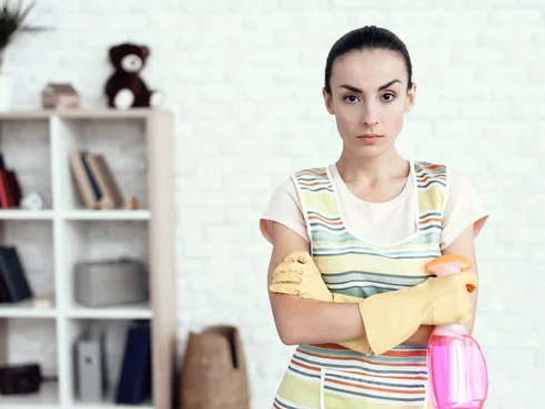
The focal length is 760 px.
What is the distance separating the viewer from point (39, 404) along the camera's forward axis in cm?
303

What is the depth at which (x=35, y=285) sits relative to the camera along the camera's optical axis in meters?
3.29

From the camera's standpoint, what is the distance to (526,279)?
3045mm

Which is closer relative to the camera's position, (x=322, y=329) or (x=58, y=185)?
(x=322, y=329)

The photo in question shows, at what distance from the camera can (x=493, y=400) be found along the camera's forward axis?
309 cm

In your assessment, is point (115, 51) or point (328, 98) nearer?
point (328, 98)

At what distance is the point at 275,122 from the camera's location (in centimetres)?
311

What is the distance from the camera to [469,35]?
3.01 metres

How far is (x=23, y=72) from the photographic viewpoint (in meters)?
3.21

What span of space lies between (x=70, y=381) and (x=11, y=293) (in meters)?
0.43

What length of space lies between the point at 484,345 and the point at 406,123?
0.95 metres

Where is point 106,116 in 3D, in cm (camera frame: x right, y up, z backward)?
(-64, 34, -294)

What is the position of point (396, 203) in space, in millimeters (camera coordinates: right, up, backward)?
(225, 1, -1391)

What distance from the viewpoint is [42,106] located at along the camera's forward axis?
3.12m

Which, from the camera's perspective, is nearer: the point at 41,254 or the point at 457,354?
the point at 457,354

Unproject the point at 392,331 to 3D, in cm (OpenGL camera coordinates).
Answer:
(20, -21, -129)

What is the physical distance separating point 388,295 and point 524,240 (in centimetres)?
191

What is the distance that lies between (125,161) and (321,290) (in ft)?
6.58

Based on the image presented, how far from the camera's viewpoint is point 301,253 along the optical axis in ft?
4.47

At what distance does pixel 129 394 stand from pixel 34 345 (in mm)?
579

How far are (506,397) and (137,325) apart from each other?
1.51 metres
